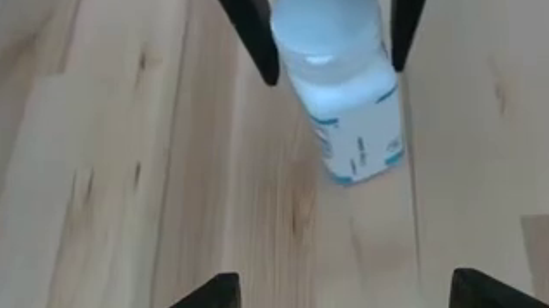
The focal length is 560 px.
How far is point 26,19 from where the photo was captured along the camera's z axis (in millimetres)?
383

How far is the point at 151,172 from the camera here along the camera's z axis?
29.0 centimetres

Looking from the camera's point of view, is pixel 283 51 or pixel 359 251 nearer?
pixel 283 51

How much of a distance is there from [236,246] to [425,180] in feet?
0.297

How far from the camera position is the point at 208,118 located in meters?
0.300

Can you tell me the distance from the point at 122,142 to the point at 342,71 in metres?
0.149

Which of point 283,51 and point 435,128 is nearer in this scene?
point 283,51

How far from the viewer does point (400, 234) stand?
239 millimetres

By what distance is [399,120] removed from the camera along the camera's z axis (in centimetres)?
24.2

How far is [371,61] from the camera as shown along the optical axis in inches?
8.17

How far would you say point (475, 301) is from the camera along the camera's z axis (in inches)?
3.53

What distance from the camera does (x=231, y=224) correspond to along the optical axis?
0.262 meters

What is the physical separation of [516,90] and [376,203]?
86 millimetres

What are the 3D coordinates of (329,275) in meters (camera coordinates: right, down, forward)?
(0.024, 0.052, 0.237)

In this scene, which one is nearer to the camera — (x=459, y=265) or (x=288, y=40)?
(x=288, y=40)

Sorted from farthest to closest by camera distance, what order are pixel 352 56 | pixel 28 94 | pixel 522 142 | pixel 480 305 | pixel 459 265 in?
pixel 28 94 → pixel 522 142 → pixel 459 265 → pixel 352 56 → pixel 480 305

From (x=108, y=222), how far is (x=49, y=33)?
0.508ft

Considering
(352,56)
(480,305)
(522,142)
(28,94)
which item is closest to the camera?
(480,305)

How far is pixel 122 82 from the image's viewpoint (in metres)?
0.330

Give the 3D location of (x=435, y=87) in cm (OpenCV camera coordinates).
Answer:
(7.9, -3.2, 27.4)

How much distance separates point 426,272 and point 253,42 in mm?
116

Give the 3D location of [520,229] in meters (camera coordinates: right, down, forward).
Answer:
(0.102, 0.031, 0.227)
